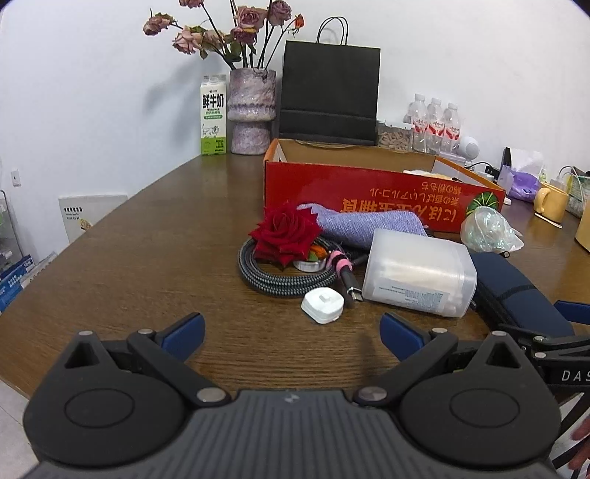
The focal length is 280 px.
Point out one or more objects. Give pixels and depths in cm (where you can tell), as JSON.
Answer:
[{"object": "red cardboard box", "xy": [369, 192], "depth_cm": 29.9}, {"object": "white plug", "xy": [323, 305], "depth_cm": 18.7}, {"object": "milk carton", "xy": [213, 116], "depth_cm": 67.6}, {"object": "wooden table", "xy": [148, 251], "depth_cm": 25.5}, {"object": "clear cotton-swab box", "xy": [419, 272]}, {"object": "purple cloth", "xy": [369, 225], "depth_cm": 23.9}]

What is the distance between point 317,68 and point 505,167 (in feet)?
2.00

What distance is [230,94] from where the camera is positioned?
2.121 feet

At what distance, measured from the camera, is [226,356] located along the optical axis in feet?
0.51

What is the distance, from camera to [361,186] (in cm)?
29.5

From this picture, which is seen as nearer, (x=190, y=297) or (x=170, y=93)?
(x=190, y=297)

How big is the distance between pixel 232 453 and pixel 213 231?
0.28m

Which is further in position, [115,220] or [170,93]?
[170,93]

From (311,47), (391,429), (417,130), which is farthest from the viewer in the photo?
(417,130)

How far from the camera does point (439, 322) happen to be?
0.589ft

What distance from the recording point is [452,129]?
70.5 centimetres

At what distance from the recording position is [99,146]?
79.8 cm

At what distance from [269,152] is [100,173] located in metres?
0.90

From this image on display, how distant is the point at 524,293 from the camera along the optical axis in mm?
167

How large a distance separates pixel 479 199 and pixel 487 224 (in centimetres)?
8.8

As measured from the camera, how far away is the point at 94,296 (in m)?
0.19

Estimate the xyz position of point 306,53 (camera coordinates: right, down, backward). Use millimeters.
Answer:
(36, -500, -588)

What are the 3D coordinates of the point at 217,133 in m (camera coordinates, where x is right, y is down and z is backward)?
(-0.211, -0.315, -0.701)
